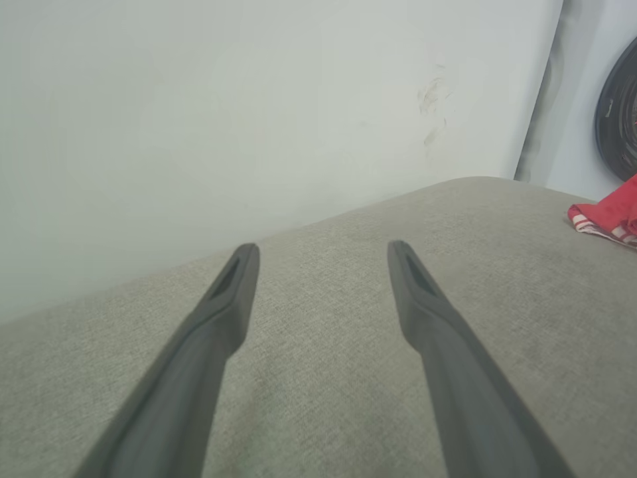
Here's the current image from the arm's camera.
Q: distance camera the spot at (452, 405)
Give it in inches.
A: 2.5
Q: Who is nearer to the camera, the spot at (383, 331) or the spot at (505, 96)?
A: spot at (383, 331)
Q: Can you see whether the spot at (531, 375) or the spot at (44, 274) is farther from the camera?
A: spot at (44, 274)
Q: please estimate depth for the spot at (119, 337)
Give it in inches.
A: 8.1
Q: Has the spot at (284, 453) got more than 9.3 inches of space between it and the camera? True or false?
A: false
